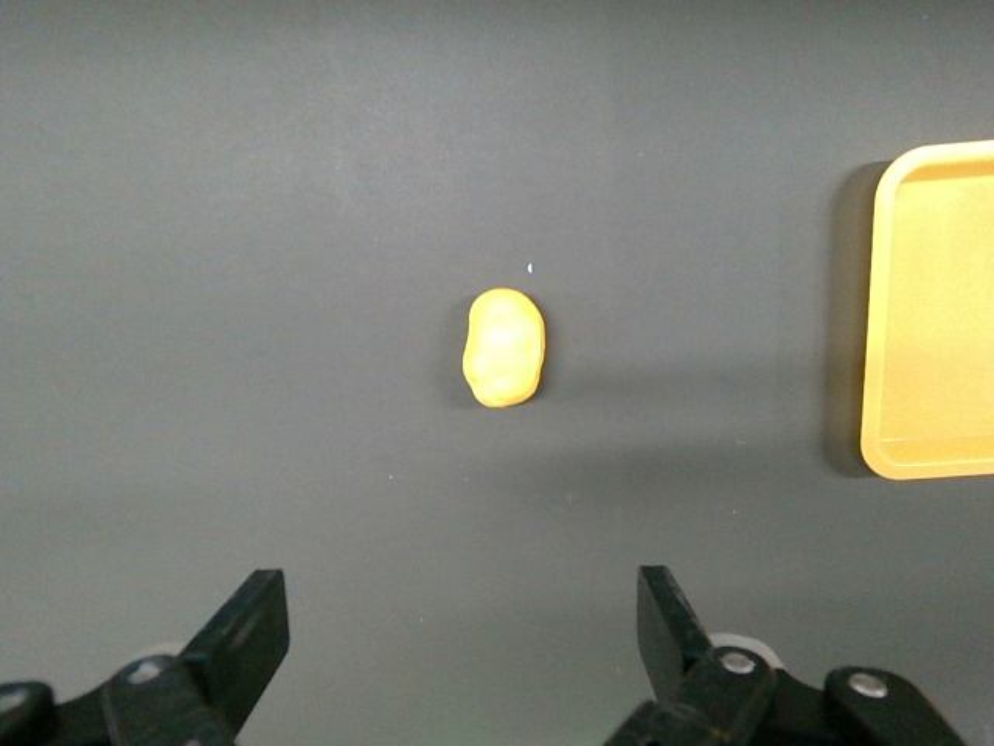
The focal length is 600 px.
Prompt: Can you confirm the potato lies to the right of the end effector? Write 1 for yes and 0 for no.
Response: 1

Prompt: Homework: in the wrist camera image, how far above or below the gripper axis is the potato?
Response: Up: 2.4 inches.

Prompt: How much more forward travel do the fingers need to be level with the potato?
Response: Approx. 11.7 inches.

